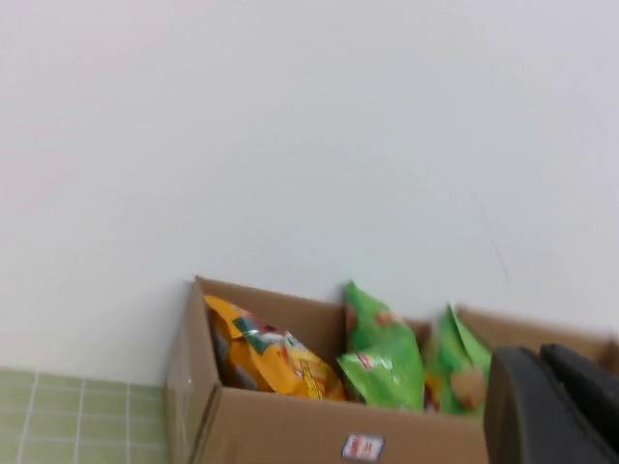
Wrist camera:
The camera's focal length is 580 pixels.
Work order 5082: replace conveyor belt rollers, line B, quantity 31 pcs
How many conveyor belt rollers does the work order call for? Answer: 31 pcs
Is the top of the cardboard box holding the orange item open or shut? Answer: The top of the box is open.
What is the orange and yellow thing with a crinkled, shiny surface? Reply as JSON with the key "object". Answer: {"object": "crinkled plastic packet"}
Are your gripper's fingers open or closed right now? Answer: They look closed
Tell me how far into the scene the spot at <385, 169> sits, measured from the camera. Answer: 62.4 cm
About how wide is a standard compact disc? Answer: A standard compact disc is 12 centimetres across.
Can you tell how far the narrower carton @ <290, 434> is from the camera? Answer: 48.2 cm
